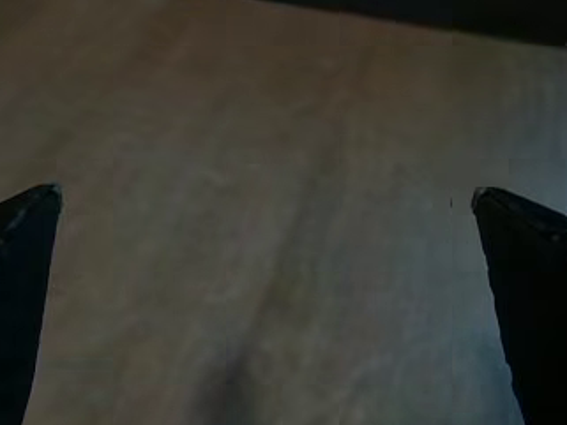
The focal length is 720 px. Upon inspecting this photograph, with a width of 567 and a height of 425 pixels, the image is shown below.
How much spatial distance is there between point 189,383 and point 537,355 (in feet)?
0.425

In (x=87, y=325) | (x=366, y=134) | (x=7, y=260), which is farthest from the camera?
(x=366, y=134)

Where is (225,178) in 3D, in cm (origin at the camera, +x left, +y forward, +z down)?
(2.1, 26.1, -1.2)

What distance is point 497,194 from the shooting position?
10.8cm

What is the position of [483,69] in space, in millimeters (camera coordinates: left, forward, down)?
(-85, 311, -62)

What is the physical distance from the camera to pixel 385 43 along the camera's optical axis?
12.74 inches

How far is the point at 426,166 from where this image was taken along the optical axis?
269 mm

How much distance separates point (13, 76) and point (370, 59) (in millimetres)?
157

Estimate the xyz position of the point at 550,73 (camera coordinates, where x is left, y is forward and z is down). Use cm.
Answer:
(-11.3, 31.0, -6.0)

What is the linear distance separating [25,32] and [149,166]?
0.117m

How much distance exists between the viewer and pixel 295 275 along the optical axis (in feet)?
0.761

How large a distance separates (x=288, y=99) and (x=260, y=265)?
3.45 inches

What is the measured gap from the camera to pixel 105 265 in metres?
0.232

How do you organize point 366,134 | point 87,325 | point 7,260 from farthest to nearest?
1. point 366,134
2. point 87,325
3. point 7,260

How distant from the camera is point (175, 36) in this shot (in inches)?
12.80

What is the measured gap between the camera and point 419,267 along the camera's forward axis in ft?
0.774

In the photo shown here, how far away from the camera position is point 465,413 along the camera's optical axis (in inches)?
7.97

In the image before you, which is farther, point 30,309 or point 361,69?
point 361,69

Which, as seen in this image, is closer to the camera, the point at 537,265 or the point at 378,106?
the point at 537,265

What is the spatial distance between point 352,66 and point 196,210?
0.351ft

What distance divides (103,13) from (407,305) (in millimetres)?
212

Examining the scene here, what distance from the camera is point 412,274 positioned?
0.234m
